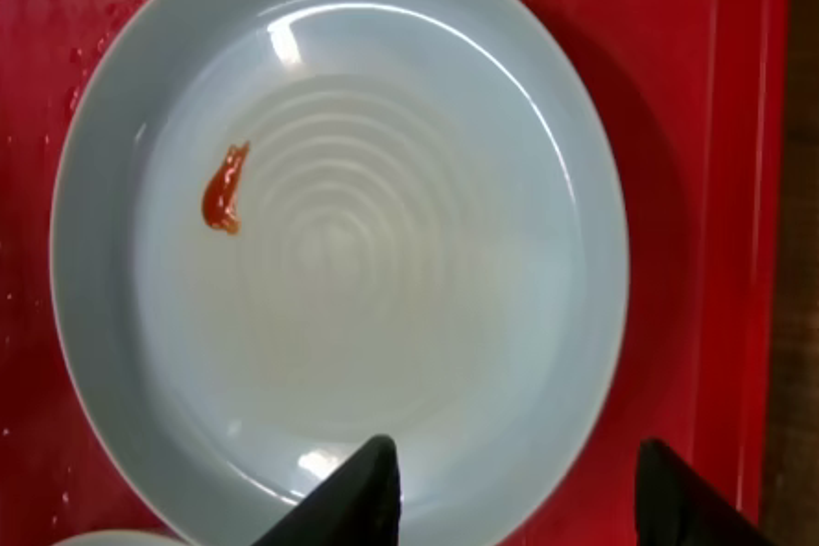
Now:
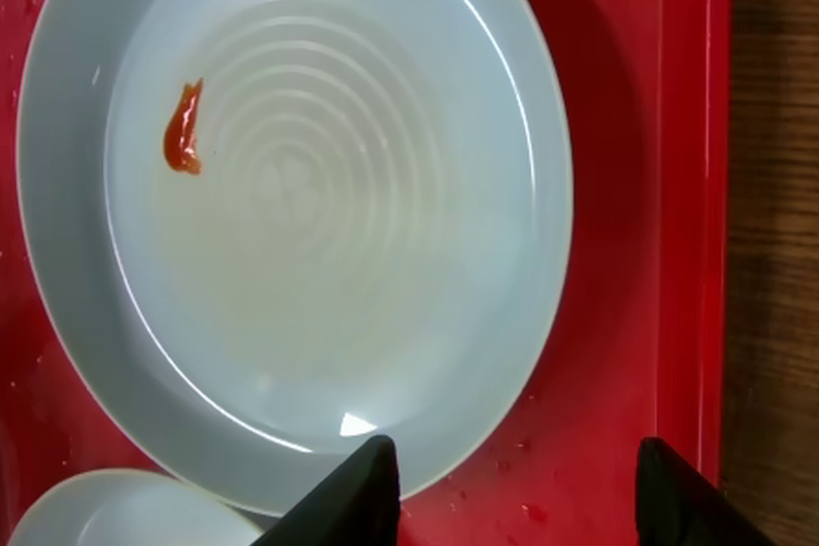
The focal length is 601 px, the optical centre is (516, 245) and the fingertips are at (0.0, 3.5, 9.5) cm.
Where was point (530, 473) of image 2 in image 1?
out of view
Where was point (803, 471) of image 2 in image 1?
out of view
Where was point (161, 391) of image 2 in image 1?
[178, 452]
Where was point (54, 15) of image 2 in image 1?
[111, 70]
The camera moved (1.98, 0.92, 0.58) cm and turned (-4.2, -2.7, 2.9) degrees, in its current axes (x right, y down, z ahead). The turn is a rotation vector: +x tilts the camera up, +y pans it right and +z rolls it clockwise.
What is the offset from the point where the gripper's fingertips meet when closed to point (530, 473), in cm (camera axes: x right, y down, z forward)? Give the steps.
Same point in image 1: out of view, so can't triangulate
Depth ≈ 16.7 cm
Right of the camera = (x - centre x) × depth / focal length = (530 - 516) × 16.7 / 601 = 0.4 cm
Down from the camera = (y - centre y) × depth / focal length = (473 - 245) × 16.7 / 601 = 6.3 cm
From the fingertips = (right, down, depth) - fingertips = (0.4, 6.3, 16.7) - (0.0, 3.5, 9.5) = (0.4, 2.8, 7.2) cm
Between the fingers? no
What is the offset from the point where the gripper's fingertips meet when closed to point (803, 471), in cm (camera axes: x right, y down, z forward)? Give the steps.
Same point in image 1: out of view, so can't triangulate
Depth ≈ 14.4 cm
Right of the camera = (x - centre x) × depth / focal length = (803 - 516) × 14.4 / 601 = 6.9 cm
Down from the camera = (y - centre y) × depth / focal length = (471 - 245) × 14.4 / 601 = 5.4 cm
From the fingertips = (right, down, depth) - fingertips = (6.9, 5.4, 14.4) - (0.0, 3.5, 9.5) = (6.9, 1.9, 4.9) cm
Between the fingers? no
